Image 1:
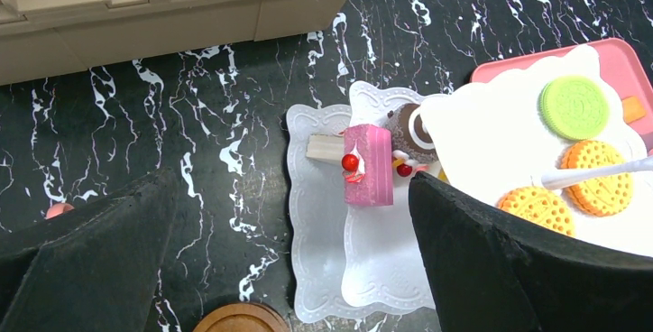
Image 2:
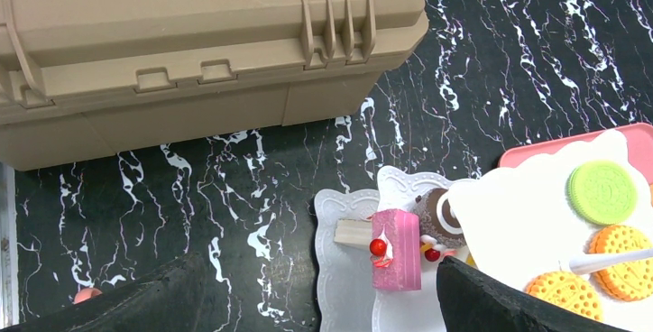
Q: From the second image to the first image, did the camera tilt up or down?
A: Down.
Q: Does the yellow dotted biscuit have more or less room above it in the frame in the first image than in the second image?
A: Less.
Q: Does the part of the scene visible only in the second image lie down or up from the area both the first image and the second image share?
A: Up.
